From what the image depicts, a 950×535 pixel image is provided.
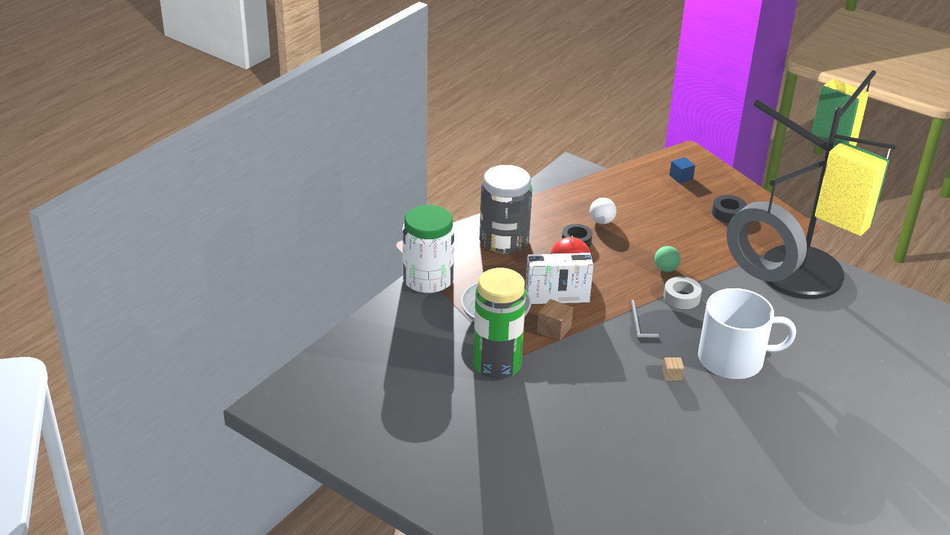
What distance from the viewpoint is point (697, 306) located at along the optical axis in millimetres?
1864

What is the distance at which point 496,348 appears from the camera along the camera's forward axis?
5.521ft

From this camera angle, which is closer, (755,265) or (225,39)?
(755,265)

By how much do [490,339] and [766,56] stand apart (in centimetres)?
169.1

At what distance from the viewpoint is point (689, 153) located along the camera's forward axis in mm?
2208

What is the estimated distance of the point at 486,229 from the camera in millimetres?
1936

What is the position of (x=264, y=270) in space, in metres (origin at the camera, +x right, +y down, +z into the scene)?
(-0.362, 0.004, 2.152)

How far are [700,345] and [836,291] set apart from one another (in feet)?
0.910

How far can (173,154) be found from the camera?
6.102 feet

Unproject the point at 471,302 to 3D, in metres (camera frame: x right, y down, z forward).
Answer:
(-0.005, 0.052, 1.833)

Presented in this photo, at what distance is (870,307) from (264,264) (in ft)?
3.262

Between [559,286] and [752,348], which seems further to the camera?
[559,286]

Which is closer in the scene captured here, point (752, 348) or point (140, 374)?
point (752, 348)

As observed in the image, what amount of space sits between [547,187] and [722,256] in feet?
1.069

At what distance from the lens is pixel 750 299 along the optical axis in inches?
69.17

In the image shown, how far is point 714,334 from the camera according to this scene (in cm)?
171.2

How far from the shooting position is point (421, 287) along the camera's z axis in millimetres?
1859

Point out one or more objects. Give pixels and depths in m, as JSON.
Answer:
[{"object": "box", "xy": [559, 277], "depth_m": 1.830}]
